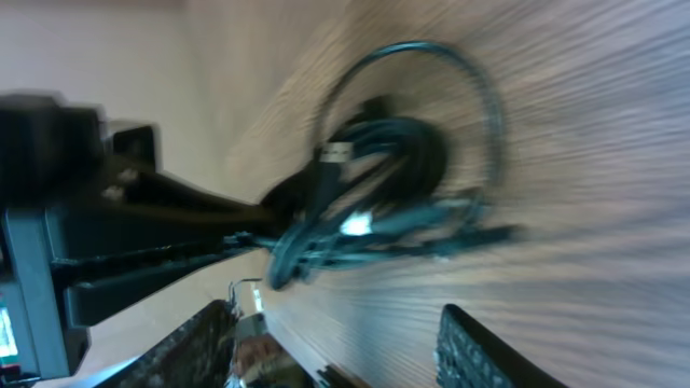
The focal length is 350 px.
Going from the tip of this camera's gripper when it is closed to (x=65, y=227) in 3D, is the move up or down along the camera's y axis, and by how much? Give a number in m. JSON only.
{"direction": "up", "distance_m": 0.024}

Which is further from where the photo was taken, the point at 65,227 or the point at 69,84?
the point at 69,84

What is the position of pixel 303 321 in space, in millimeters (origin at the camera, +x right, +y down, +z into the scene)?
(-58, 195, 528)

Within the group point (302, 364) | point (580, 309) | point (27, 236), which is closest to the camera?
point (27, 236)

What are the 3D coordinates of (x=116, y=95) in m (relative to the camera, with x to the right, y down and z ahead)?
(-0.460, -0.199, 0.709)

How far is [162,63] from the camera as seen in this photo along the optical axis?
753 mm

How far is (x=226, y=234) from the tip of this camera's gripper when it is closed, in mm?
69

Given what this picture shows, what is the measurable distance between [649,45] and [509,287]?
4.72 inches

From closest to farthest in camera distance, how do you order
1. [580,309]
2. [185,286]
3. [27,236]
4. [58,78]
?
1. [27,236]
2. [580,309]
3. [58,78]
4. [185,286]

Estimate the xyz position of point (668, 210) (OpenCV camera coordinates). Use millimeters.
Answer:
(110, 6, 117)

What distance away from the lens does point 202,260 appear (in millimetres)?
140

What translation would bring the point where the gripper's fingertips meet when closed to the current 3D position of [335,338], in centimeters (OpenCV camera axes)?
(-0.7, 14.3, 32.8)

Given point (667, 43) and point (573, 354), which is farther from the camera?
point (573, 354)

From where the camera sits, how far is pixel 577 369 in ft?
0.519

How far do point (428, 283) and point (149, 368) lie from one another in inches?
8.10

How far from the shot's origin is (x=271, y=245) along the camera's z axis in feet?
0.521

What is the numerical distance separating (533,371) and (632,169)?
0.102 meters

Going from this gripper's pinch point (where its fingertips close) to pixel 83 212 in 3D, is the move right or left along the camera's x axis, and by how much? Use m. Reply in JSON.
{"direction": "left", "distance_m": 0.080}

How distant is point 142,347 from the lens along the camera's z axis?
74.3 centimetres

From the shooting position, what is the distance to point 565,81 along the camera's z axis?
0.136m

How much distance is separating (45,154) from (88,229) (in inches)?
1.32

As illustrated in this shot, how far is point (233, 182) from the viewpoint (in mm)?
761

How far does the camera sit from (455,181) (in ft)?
0.650

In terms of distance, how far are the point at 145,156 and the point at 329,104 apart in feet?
0.504

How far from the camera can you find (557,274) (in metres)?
0.157

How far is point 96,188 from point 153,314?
2.468 ft

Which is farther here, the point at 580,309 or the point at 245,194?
the point at 245,194
